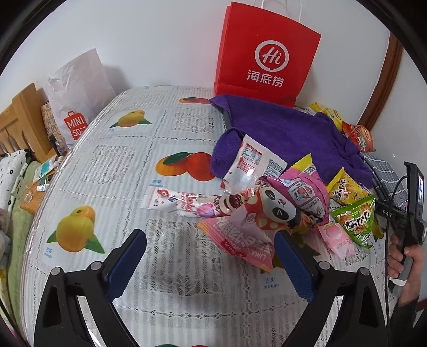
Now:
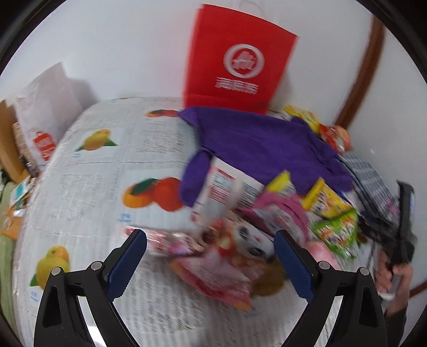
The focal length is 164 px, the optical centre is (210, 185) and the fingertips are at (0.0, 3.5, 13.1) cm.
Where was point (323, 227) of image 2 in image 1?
[342, 213]
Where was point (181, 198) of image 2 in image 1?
[211, 170]
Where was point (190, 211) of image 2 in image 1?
[219, 180]
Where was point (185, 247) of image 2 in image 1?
[213, 208]
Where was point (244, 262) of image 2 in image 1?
[268, 224]
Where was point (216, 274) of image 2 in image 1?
[241, 234]
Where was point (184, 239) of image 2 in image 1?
[213, 201]
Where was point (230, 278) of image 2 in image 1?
[254, 238]
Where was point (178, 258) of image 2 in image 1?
[206, 219]
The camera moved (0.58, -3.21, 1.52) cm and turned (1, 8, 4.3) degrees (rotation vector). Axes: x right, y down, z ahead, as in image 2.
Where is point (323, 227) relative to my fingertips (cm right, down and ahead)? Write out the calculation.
Match in image 1: (342, 213)
Lens distortion: too large to triangulate
Depth ≈ 18.8 cm
Right of the camera ≈ 16.2 cm
Down from the camera ≈ 6.0 cm
Offset = (right, down, depth) - fingertips = (16.2, 6.0, 18.8) - (0.0, 3.5, 13.1) = (16.2, 2.5, 5.7) cm
Would closing now pinch that exact spot? no
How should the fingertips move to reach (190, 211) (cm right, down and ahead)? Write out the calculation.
Match in image 1: (219, 180)
Lens distortion: small
Without the rotation = (219, 180) rotated by (-1, -8, -4.3) degrees = (196, 183)
Shift in y = 183 - 211 = -28 px
Pixels from centre = 183 - 185 = -2 px
Depth = (focal length × move down - pixels from centre × move ahead) / shift = (164 × (-3.21) - (-2) × 1.52) / (-28) = (-526.44 - (-3.04)) / (-28) = -523.4 / (-28) = 18.7 cm
Right of the camera = (x - centre x) × depth / focal length = (190 - 210) × 18.7 / 164 = -2.3 cm
Down from the camera = (y - centre y) × depth / focal length = (211 - 185) × 18.7 / 164 = 3.0 cm
Offset = (right, down, depth) - fingertips = (-2.3, 3.0, 18.7) - (0.0, 3.5, 13.1) = (-2.3, -0.5, 5.6) cm
Would closing now pinch that exact spot? no
